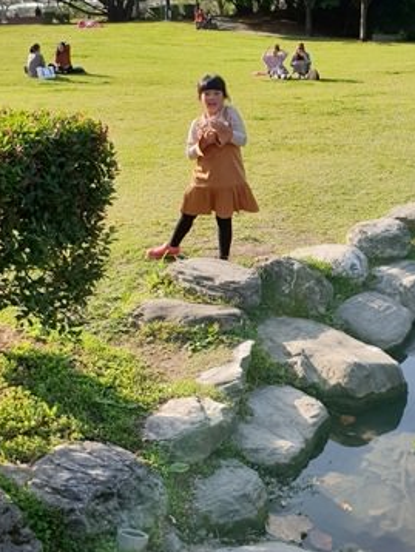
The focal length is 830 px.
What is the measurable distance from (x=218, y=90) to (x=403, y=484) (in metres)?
3.44

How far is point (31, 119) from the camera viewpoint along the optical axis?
4594 millimetres

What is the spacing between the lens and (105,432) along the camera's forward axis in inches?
176

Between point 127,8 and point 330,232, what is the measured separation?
47348 millimetres

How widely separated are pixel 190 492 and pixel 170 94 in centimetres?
1529

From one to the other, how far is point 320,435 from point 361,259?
223 centimetres

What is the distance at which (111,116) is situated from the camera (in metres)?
15.5

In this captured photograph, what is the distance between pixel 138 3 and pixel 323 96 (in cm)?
3792

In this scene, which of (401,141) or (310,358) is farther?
(401,141)

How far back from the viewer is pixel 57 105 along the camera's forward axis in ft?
54.8

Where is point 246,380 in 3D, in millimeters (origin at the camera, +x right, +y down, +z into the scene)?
(241, 644, 5170)

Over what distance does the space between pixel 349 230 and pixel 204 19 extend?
120 feet

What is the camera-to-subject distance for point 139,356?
540cm

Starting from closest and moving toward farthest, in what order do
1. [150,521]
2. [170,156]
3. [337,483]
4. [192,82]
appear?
[150,521] < [337,483] < [170,156] < [192,82]

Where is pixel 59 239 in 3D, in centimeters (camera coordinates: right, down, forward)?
(-80, -20, 454)

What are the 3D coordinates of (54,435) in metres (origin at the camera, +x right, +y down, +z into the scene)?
(-0.79, 0.82, 4.39)

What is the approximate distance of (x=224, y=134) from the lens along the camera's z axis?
660 centimetres

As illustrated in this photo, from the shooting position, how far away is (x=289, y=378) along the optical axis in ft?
17.8

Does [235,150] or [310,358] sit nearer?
[310,358]

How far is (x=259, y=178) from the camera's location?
33.5 ft

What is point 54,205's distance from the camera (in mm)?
4475

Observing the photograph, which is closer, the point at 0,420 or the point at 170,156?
the point at 0,420

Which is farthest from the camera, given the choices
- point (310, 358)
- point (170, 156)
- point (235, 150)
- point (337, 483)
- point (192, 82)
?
point (192, 82)
